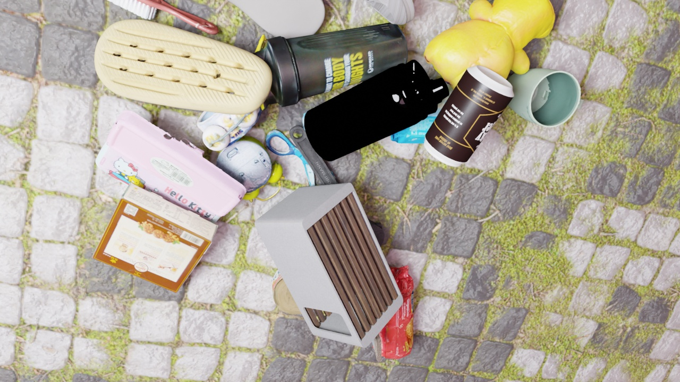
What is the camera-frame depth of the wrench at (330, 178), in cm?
80.8
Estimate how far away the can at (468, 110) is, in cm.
67.2
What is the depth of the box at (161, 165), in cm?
72.0
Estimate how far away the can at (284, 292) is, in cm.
84.8
